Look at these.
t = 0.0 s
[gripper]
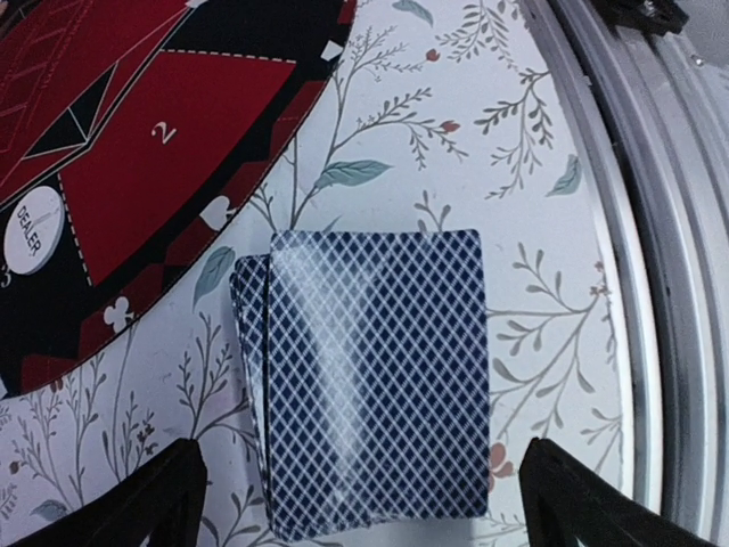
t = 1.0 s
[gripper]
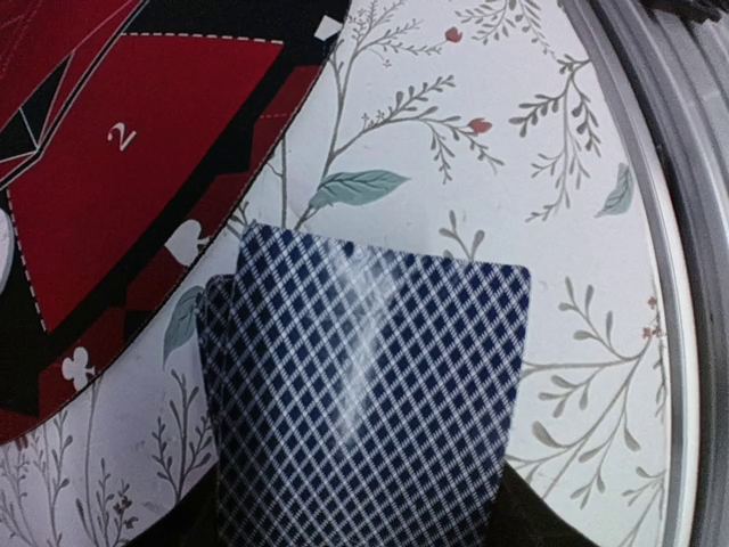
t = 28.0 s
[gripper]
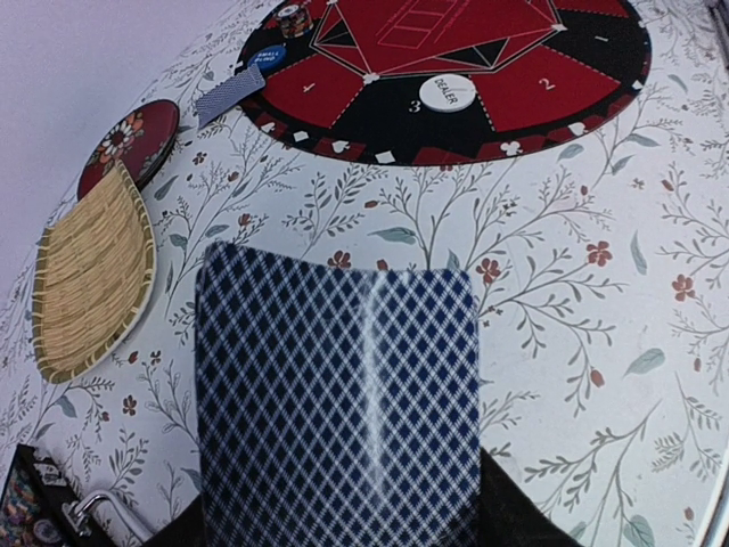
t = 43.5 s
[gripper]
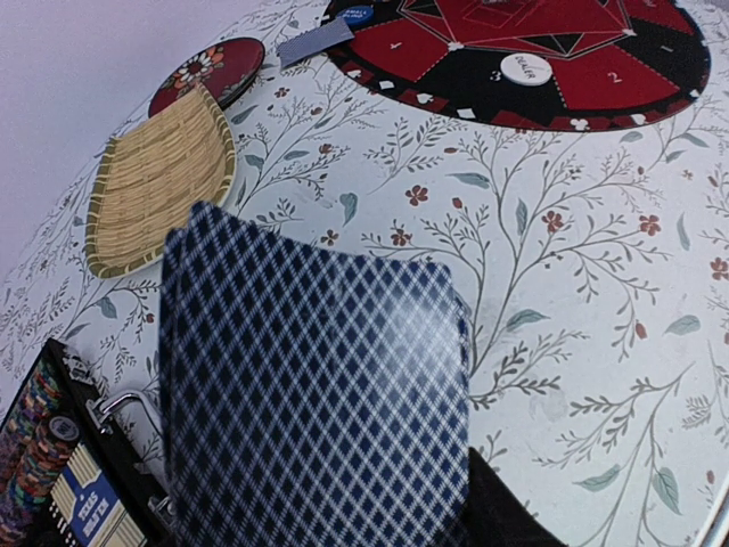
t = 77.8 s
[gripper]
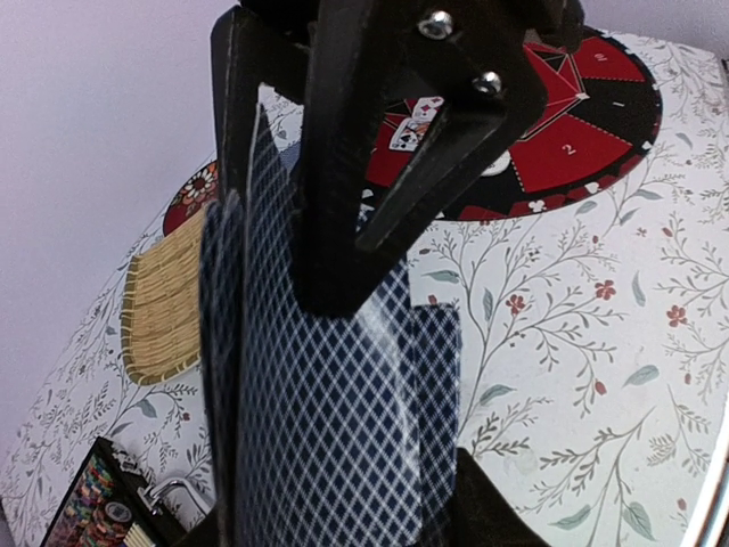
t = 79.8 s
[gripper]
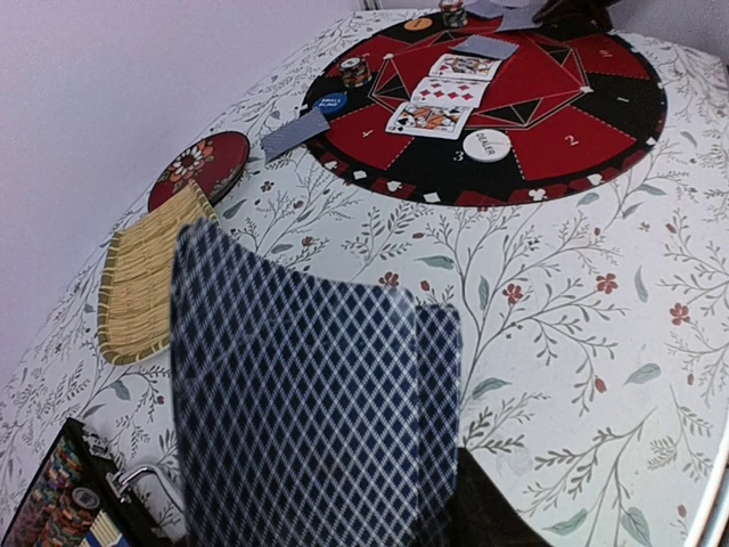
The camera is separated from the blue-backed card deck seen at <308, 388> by 0.067 m.
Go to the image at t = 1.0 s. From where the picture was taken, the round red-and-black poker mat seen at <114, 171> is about 0.119 m away.
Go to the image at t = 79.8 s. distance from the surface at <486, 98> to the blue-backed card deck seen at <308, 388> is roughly 0.422 m
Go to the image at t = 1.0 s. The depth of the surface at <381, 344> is 0.067 m.
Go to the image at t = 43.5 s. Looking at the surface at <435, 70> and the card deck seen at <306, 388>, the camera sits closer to the card deck seen at <306, 388>.
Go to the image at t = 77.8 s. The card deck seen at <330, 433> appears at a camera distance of 0.068 m.
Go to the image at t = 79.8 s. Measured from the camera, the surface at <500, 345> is 0.248 m away.
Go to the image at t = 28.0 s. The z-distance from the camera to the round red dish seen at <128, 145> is 0.393 m.
